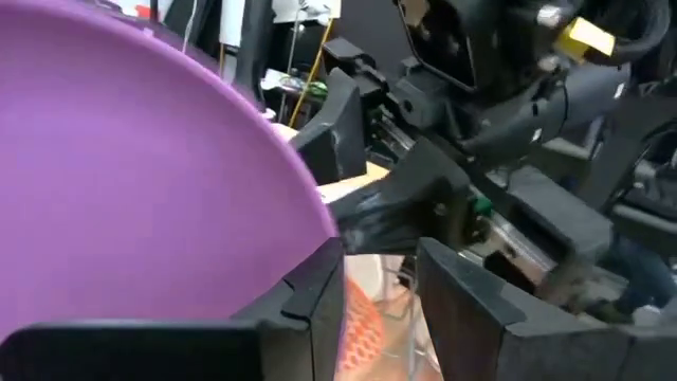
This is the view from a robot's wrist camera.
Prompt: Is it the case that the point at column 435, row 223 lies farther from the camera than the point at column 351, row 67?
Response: No

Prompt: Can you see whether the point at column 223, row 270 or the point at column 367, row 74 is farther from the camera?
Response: The point at column 367, row 74

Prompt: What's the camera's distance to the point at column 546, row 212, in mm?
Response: 121 millimetres

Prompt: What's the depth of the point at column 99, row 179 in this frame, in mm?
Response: 109 millimetres

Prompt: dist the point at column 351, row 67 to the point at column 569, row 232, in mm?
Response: 141 millimetres

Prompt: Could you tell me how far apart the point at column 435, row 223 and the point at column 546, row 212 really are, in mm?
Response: 40 millimetres

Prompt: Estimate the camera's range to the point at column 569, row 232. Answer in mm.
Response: 114 millimetres

